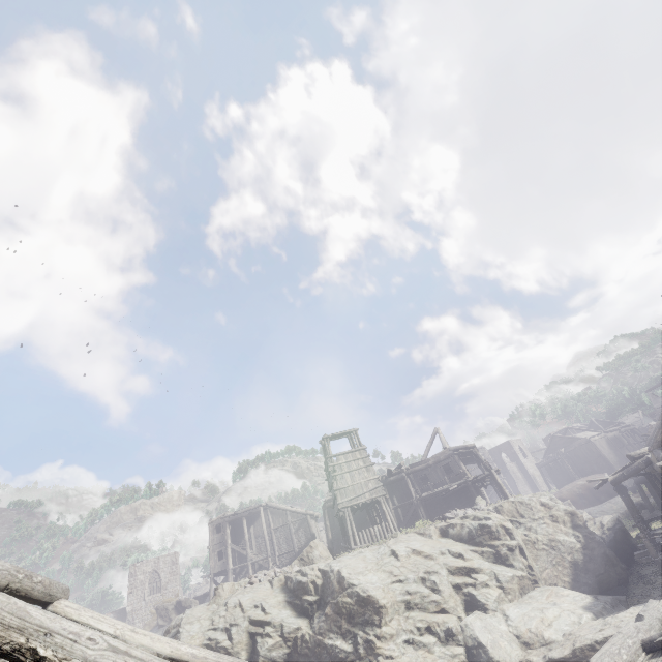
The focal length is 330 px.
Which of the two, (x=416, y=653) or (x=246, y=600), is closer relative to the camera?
(x=416, y=653)

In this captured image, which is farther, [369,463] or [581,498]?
[581,498]

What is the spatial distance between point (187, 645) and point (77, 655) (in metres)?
4.81

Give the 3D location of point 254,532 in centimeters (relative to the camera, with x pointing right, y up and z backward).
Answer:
(-945, -2502, -4116)

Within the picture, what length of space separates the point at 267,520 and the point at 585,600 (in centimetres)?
3495

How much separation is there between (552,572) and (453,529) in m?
5.41

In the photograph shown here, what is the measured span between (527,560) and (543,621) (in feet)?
16.6

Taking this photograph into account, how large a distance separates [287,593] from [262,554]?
28197mm

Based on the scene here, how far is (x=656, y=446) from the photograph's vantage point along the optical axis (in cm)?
1513

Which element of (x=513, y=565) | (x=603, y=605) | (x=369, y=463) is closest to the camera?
(x=603, y=605)

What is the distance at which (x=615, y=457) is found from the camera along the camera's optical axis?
51.5 m

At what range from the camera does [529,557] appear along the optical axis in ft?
58.4

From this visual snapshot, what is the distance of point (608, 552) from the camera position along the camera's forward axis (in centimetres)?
1872

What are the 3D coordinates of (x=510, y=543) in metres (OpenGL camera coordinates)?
(9.53, -11.29, -17.58)

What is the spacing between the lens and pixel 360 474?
25812 mm

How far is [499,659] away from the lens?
1202cm

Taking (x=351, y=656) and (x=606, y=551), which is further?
(x=606, y=551)

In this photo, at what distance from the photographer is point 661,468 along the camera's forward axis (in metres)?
13.6

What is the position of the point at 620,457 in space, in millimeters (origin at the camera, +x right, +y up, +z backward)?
(45419, -19906, -52000)

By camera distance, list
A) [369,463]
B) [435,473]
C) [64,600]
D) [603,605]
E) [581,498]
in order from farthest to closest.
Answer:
[581,498] > [435,473] > [369,463] > [603,605] > [64,600]

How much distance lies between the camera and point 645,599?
1623 cm

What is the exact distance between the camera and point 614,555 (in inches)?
755

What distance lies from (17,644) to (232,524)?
4470 cm
